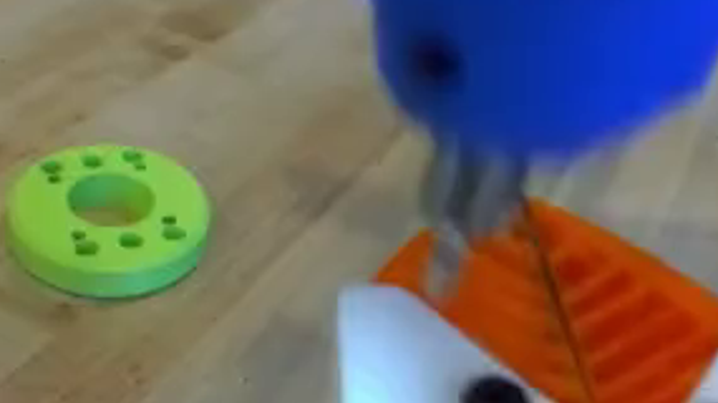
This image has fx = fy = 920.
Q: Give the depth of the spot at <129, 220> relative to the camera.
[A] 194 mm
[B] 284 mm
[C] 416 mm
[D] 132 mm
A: [C] 416 mm
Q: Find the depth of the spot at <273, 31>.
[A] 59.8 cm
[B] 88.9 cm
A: [A] 59.8 cm
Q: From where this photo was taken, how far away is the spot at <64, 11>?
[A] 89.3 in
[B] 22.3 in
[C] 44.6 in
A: [B] 22.3 in
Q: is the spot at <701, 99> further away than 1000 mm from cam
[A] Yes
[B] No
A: [B] No
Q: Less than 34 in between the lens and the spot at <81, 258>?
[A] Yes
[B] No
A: [A] Yes
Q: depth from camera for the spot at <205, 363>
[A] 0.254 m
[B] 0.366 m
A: [B] 0.366 m
